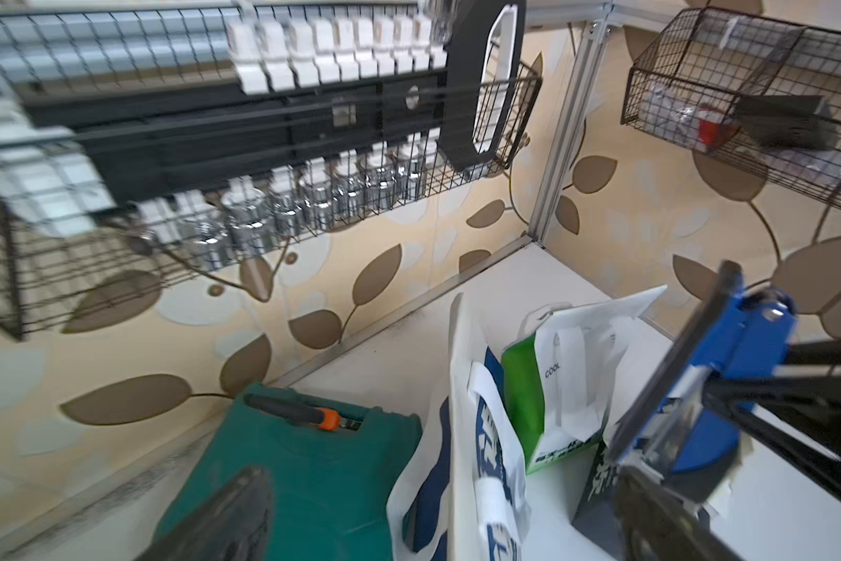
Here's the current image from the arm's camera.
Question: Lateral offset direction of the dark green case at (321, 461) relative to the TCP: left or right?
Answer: Left.

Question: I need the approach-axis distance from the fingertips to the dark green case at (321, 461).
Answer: 8.2in.

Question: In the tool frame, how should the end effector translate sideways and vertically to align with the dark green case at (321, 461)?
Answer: 5.4in to the left, 10.1in down.

